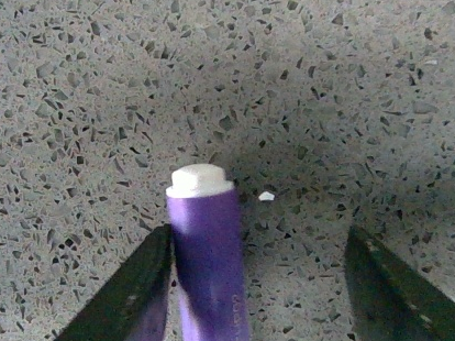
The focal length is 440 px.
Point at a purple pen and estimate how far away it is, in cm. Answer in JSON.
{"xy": [202, 199], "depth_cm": 9.5}
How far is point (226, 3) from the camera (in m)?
0.107
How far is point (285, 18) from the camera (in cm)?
10.5
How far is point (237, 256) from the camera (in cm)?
10.0
